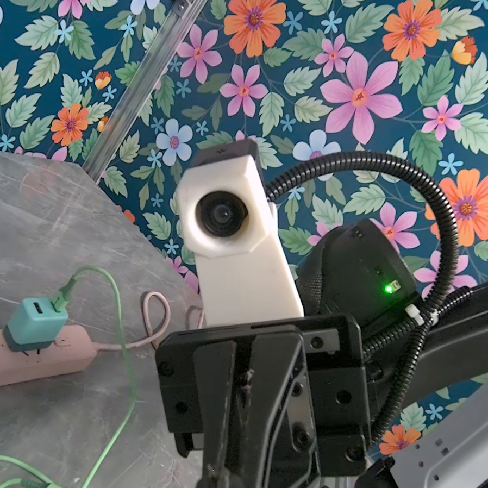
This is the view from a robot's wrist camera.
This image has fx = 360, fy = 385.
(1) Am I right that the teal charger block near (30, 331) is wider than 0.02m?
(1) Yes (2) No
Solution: 1
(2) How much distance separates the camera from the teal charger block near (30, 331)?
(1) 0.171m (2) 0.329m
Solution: 2
